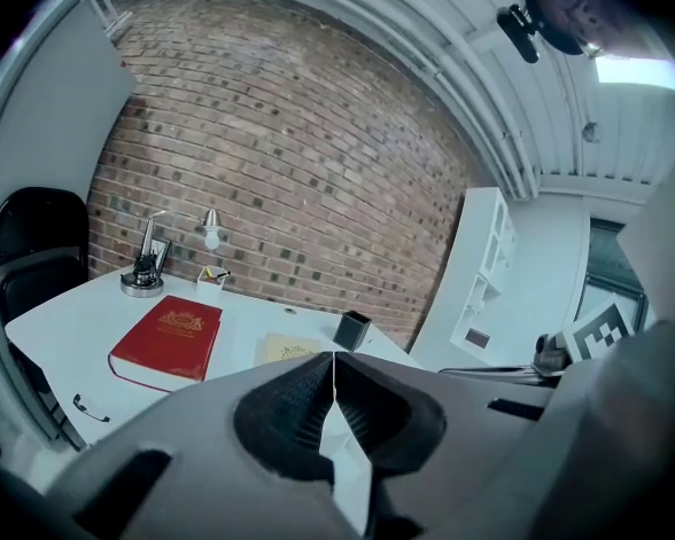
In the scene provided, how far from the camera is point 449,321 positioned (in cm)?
106.2

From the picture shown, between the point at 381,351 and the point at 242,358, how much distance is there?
51.0 centimetres

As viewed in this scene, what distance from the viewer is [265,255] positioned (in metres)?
0.710

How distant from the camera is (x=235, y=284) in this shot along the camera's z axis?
2.235 ft

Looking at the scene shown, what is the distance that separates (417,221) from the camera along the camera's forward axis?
104.0cm

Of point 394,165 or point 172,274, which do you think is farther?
point 394,165

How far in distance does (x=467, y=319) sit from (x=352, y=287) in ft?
3.161

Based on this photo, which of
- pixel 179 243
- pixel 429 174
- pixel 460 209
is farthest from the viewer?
pixel 460 209

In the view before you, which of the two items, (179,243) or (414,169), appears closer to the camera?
(179,243)

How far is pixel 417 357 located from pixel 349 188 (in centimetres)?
126.1

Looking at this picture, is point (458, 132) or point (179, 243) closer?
point (179, 243)

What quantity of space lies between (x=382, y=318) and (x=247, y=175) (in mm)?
1084

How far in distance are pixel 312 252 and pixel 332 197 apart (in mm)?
276

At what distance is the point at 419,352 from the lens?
3.876 feet

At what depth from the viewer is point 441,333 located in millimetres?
1089

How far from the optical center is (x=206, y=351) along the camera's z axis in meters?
0.265

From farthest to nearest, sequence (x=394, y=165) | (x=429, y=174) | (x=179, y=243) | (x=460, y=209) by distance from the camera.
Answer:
(x=460, y=209) > (x=429, y=174) > (x=394, y=165) > (x=179, y=243)

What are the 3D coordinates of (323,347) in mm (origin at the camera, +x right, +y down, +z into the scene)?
(-46, 257, 539)

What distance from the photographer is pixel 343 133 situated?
2.352ft

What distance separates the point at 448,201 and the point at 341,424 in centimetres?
146.2

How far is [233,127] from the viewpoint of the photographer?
1.710 feet

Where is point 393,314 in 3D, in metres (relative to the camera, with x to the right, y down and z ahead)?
(0.381, 0.306, 1.139)

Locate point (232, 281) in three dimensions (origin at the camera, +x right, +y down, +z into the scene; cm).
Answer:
(-44.9, 5.0, 67.3)
